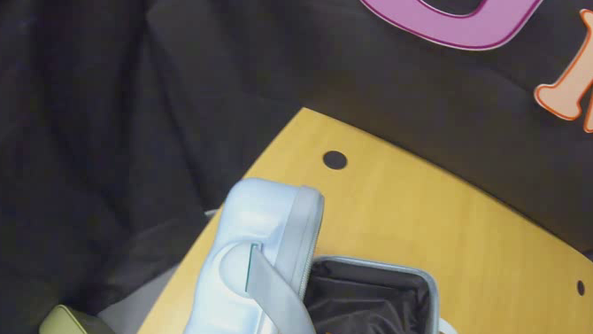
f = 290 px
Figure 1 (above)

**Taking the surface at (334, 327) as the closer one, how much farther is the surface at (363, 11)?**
About 0.063 m

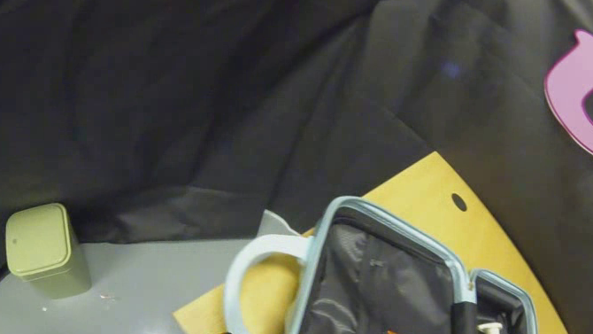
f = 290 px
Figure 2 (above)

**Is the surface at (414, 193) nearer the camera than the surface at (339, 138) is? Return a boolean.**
True

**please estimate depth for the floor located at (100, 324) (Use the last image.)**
About 0.556 m

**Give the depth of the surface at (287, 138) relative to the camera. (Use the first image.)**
About 0.652 m

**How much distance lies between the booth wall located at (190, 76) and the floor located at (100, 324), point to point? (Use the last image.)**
About 0.785 m

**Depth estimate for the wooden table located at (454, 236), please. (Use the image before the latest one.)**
About 0.515 m

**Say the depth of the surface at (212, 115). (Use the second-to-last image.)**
About 0.797 m

